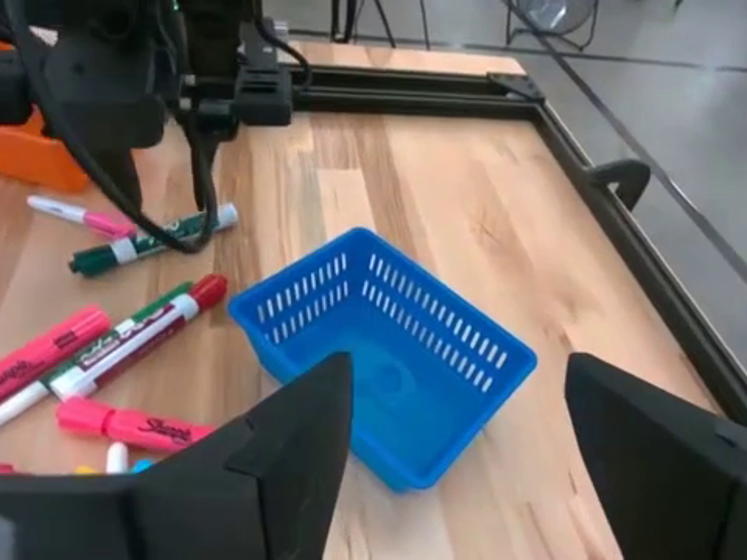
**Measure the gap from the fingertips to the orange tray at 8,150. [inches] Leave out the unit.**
16.9

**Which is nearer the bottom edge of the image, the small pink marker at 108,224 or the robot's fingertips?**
the robot's fingertips

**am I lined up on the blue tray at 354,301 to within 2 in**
no

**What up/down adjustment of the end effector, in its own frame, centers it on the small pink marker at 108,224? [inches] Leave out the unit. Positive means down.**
1.4

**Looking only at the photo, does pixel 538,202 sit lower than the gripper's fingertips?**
no

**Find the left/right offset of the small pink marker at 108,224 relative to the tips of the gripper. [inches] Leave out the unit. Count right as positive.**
-9.5

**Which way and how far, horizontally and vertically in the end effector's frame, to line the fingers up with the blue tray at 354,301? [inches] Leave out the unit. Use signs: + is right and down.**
[-2.1, 3.4]

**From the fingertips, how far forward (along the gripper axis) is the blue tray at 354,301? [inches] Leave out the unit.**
9.8

